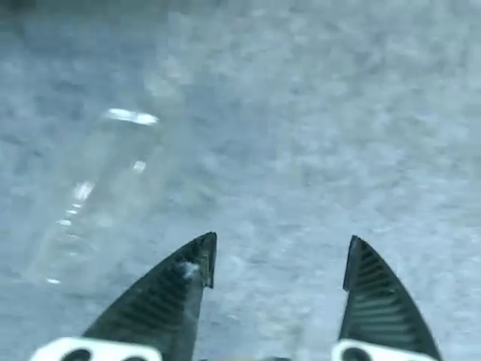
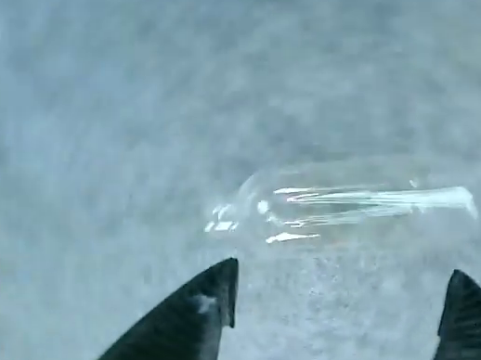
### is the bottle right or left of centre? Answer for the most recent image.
right

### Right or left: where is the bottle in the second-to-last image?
left

